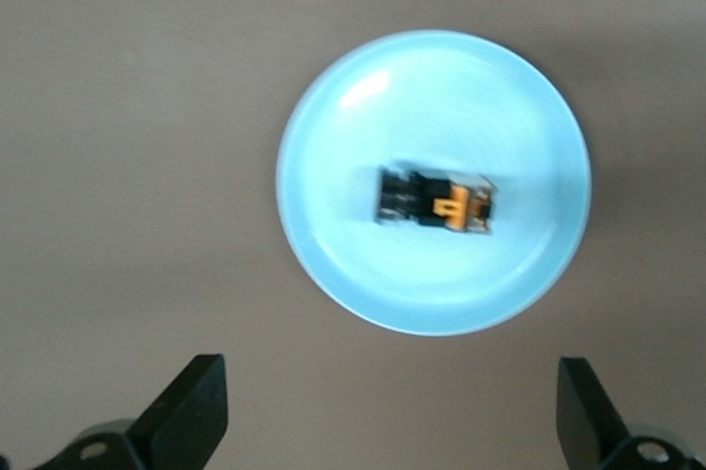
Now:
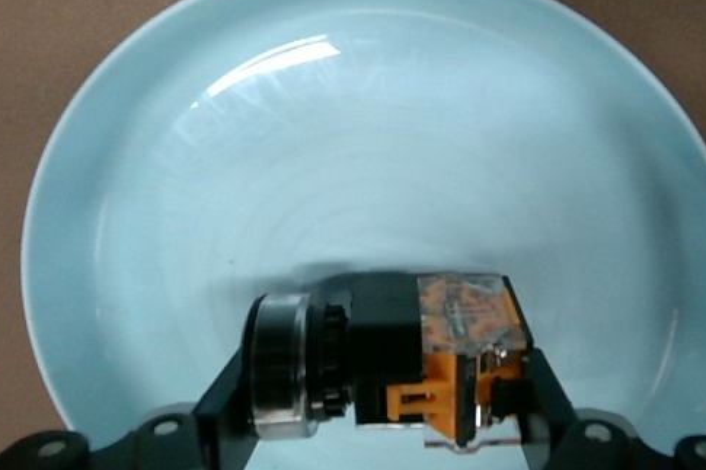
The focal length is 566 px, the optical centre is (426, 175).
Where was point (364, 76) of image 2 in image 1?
[430, 79]
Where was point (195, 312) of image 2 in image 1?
[340, 184]
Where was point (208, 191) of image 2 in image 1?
[355, 126]
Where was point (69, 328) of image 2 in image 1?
[287, 184]
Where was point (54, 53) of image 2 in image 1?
[292, 61]
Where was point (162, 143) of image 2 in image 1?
[340, 103]
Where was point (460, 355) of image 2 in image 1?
[466, 188]
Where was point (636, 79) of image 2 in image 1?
[540, 86]
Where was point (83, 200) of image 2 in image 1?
[304, 125]
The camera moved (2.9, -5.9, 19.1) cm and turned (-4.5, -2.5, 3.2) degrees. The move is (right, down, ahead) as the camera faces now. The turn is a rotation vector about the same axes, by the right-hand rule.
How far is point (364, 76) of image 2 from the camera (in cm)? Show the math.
Same point in image 1: (430, 79)
Lens distortion: small
With the camera's turn undone = (430, 79) rotated by (4.5, 2.5, -3.2) degrees = (448, 32)
Disparity in x = 448 − 364 = 84 px
Pixels from centre = 448 − 426 = 22 px
Depth = (focal length × move right − pixels from centre × move ahead) ÷ disparity = (566 × 2.9 − 22 × 19.1) ÷ 84 = (1641.4 − 420.2) ÷ 84 = 1221.2 ÷ 84 = 14.5 cm
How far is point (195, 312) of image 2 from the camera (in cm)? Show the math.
Same point in image 1: (340, 184)
Lens distortion: small
With the camera's turn undone = (340, 184) rotated by (4.5, 2.5, -3.2) degrees = (364, 144)
Disparity in x = 364 − 195 = 169 px
Pixels from centre = 364 − 426 = -62 px
Depth = (focal length × move right − pixels from centre × move ahead) ÷ disparity = (566 × 2.9 − (-62) × 19.1) ÷ 169 = (1641.4 − (-1184.2)) ÷ 169 = 2825.6 ÷ 169 = 16.7 cm
